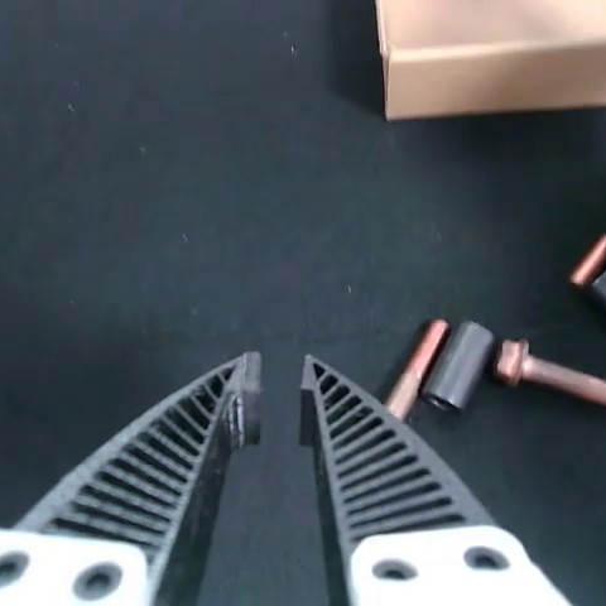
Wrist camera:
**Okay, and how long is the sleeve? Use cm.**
Approximately 3.6 cm

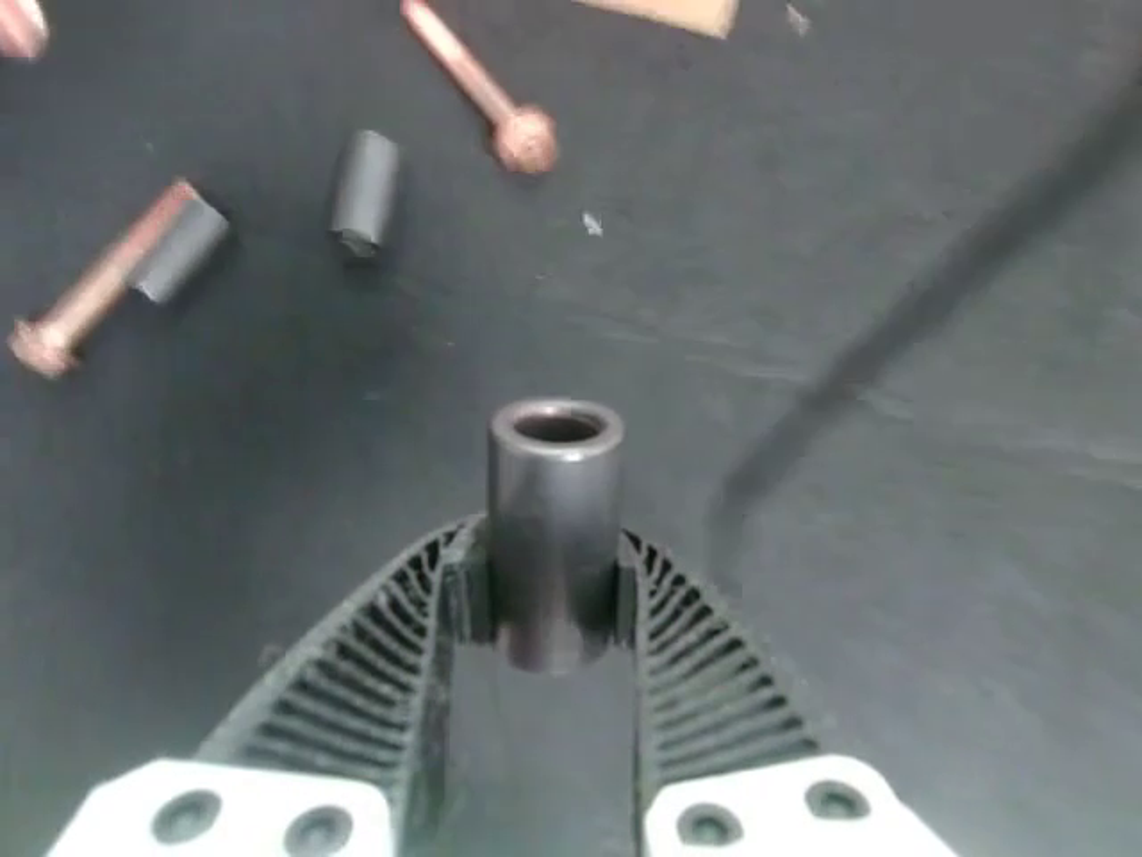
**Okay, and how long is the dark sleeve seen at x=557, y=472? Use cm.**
Approximately 4.1 cm

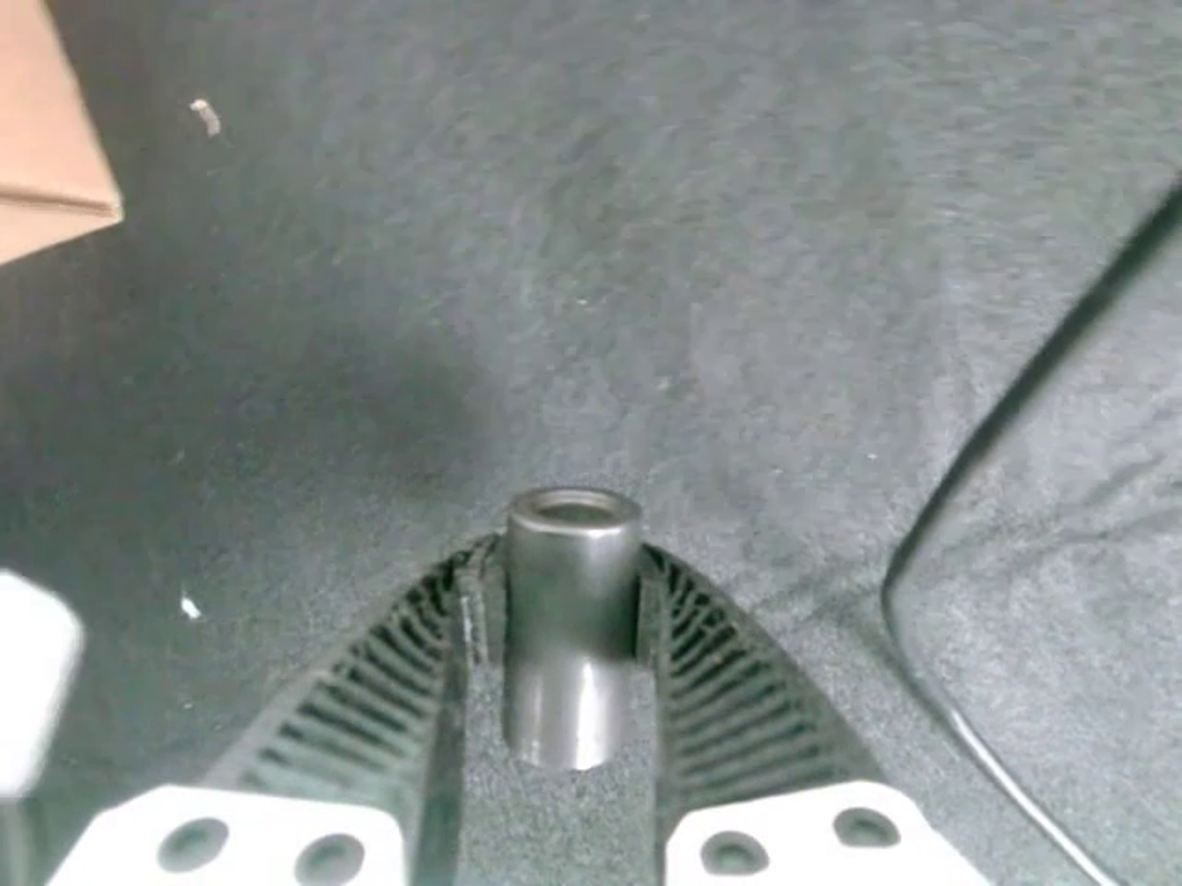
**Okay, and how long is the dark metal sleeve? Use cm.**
Approximately 4.1 cm

